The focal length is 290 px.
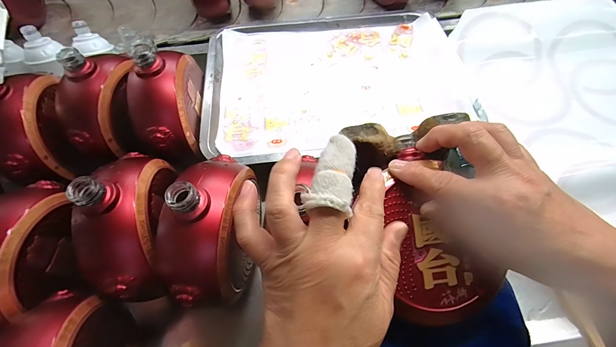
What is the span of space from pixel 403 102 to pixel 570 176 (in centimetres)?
22.5

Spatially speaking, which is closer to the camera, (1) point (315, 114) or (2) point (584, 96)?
(1) point (315, 114)

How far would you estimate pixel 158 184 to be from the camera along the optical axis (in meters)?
0.280

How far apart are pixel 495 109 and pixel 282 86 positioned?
0.324 meters

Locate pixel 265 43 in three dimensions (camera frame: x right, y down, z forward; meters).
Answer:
(-0.065, -0.202, 0.451)

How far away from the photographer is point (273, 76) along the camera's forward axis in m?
0.425

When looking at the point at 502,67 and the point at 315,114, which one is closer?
the point at 315,114

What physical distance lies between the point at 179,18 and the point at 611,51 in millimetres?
743

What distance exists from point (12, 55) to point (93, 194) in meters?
0.367

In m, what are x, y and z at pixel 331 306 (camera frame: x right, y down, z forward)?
(0.013, 0.075, 0.165)

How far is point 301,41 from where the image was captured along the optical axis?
1.480 feet

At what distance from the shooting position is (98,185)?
0.755ft

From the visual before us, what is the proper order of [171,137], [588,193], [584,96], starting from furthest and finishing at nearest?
1. [584,96]
2. [588,193]
3. [171,137]

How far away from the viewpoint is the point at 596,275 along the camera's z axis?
173 mm

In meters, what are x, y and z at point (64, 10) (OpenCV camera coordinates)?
(-0.454, -0.303, 0.546)

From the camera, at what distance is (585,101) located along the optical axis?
1.441 ft

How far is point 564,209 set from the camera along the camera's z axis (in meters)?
0.186

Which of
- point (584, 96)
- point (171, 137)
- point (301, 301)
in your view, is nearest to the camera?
point (301, 301)

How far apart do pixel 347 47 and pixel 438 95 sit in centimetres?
15.8

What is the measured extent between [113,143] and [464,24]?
1.770 feet

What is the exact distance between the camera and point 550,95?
445 millimetres

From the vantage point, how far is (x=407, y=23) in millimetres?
458

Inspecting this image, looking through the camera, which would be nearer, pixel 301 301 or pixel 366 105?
pixel 301 301
